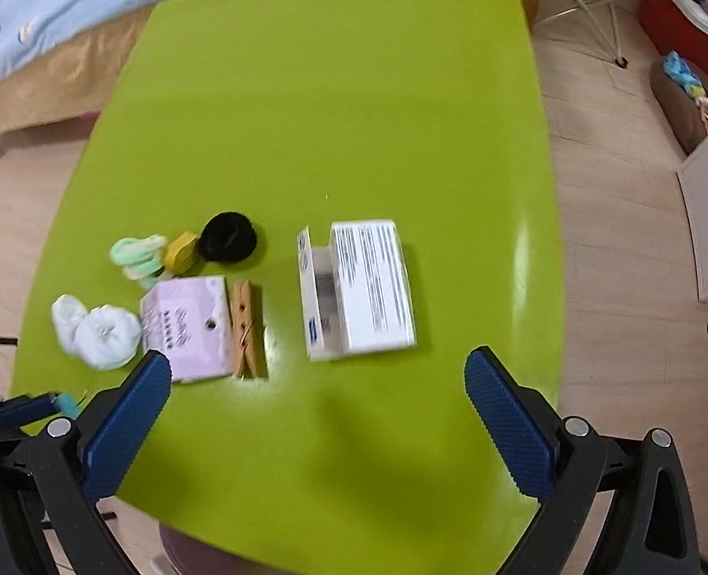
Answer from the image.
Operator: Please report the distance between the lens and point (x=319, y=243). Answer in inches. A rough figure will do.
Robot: 9 inches
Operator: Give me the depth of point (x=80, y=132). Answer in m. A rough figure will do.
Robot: 0.80 meters
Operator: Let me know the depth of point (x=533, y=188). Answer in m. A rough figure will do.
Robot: 0.23 meters
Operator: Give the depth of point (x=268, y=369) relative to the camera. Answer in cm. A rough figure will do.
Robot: 21 centimeters
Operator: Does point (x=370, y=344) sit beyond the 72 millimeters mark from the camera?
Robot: yep
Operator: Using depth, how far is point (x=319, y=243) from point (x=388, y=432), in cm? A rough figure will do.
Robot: 12 centimeters
